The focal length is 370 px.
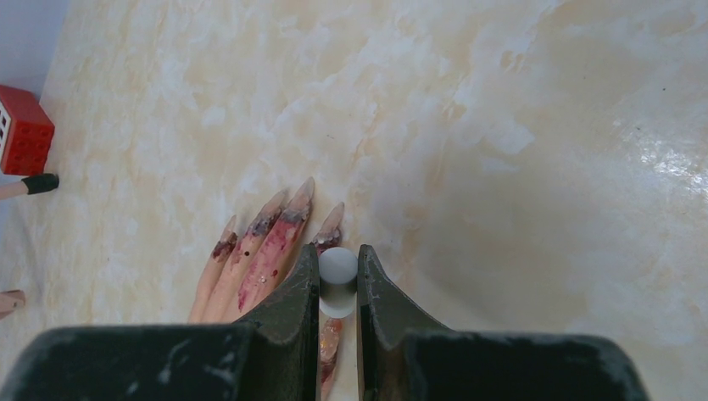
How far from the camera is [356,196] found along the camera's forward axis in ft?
0.594

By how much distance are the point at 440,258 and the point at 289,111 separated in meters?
0.117

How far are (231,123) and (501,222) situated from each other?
0.570ft

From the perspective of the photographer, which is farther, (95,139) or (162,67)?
(95,139)

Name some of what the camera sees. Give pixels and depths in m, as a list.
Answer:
- white brush cap [337, 277]: 0.125 m

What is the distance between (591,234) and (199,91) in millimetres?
246

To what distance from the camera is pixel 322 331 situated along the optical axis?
0.175 m

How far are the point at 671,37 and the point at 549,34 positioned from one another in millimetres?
37

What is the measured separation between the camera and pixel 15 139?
14.77 inches

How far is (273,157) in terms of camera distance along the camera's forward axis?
0.698 feet

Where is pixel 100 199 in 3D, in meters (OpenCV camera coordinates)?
(-0.231, -0.001, 0.331)

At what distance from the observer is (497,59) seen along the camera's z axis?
147mm

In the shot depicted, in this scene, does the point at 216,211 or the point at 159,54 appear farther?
the point at 159,54

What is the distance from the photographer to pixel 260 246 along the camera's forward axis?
7.30 inches

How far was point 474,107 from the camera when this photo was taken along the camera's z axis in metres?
0.151

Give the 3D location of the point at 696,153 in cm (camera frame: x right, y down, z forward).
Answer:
(10.7, -1.5, 11.4)

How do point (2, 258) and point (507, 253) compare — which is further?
point (2, 258)

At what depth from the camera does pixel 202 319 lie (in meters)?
0.195
